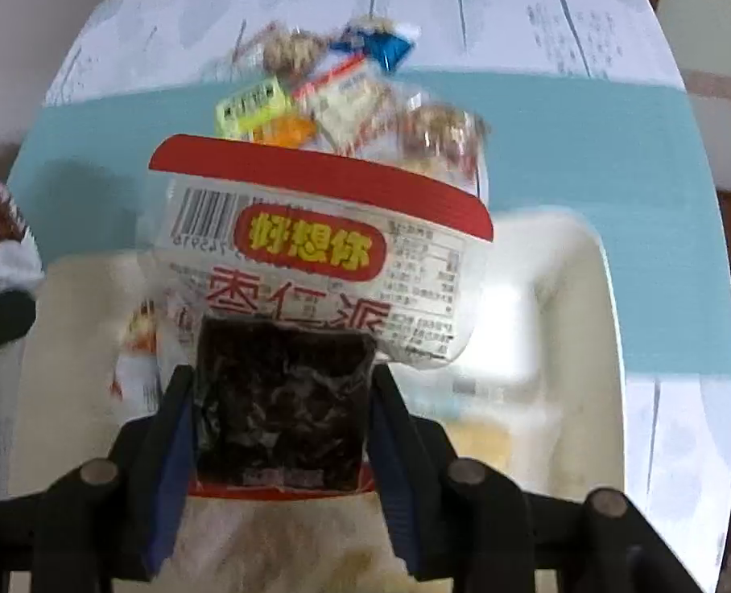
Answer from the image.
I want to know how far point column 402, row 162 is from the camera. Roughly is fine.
Point column 402, row 162 is at a depth of 32 centimeters.
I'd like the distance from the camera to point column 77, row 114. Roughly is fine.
The distance from the camera to point column 77, row 114 is 43 centimeters.
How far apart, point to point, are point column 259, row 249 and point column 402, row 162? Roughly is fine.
Measured point to point, point column 259, row 249 and point column 402, row 162 are 23 centimeters apart.
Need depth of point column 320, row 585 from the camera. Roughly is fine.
From the viewpoint of this photo, point column 320, row 585 is 23 centimeters away.
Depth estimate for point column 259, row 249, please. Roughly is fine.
Point column 259, row 249 has a depth from the camera of 10 centimeters.
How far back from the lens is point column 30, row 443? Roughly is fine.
Point column 30, row 443 appears at a camera distance of 23 centimeters.
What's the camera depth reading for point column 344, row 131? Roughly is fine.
The z-distance from the camera to point column 344, row 131 is 34 centimeters.
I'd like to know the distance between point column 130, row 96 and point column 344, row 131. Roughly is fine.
Straight-line distance, point column 130, row 96 to point column 344, row 131: 25 centimeters.
